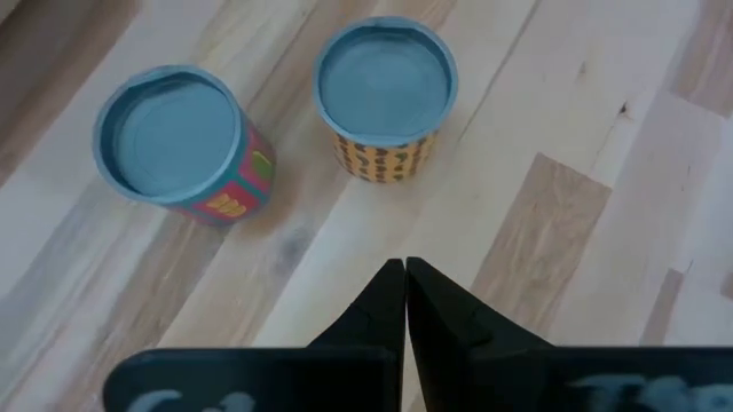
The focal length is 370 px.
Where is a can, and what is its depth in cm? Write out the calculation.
Pixel: (184, 156)
Edges: (167, 207), (210, 74)
Span in the image = sqrt((210 - 167)^2 + (207 - 74)^2) = 140 px
Physical span: about 6.3 cm
Distance from the camera = focal length * physical span / span in the image = 370 * 6.3 / 140 = 16.6 cm
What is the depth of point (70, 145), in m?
0.219
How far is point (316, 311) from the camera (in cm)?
19.8
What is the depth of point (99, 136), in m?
0.159
